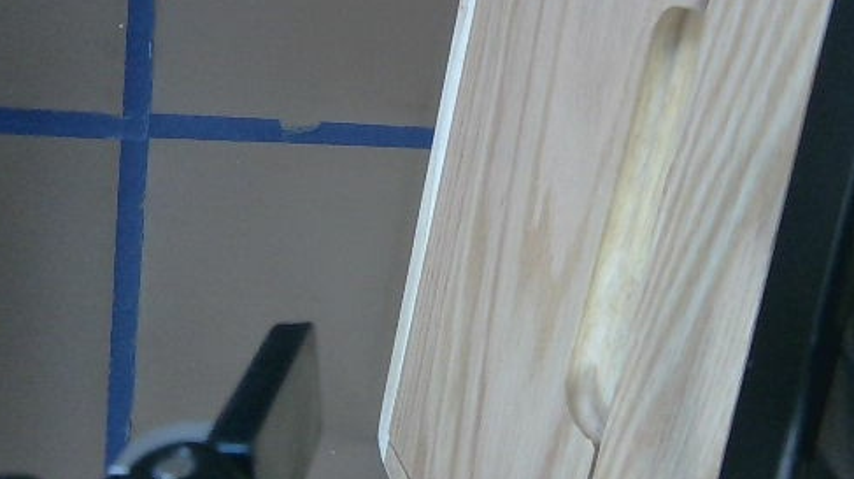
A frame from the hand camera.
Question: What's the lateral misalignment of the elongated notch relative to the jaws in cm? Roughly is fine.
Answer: Right 2 cm

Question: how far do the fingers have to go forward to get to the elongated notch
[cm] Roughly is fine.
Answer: 7 cm

